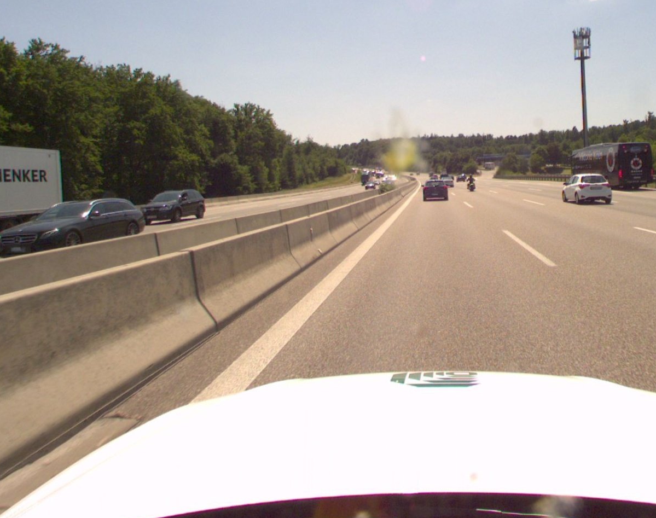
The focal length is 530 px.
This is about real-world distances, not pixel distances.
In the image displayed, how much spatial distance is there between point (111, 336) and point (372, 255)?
7.61 m

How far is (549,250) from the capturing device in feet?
35.7

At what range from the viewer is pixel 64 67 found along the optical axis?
240ft

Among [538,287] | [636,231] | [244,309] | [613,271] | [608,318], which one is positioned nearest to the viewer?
[608,318]

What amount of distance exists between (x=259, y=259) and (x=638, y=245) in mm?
8367

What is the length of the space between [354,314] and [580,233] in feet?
32.2

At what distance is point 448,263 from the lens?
32.4ft

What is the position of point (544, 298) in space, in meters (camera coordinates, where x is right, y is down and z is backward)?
(2.83, 0.52, -6.66)

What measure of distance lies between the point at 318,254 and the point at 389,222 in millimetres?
10063

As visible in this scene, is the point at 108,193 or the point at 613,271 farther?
the point at 108,193

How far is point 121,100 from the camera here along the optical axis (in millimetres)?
83275

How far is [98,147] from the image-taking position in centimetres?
8139

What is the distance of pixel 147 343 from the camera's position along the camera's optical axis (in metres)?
4.78

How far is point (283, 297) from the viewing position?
7.78 meters

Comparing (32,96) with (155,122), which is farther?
(155,122)

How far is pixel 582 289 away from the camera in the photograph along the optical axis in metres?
7.03

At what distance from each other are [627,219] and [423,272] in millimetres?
12134

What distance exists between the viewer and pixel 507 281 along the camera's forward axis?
789cm

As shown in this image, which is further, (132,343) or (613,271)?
(613,271)

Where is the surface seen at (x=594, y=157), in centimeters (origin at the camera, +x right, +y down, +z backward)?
(2206, -802, -3994)

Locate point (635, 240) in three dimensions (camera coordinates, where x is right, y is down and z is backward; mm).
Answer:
(7401, -355, -11722)

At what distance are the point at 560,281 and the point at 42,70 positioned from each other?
72.5m

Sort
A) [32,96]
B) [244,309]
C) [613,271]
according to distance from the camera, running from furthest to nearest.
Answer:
[32,96] > [613,271] > [244,309]
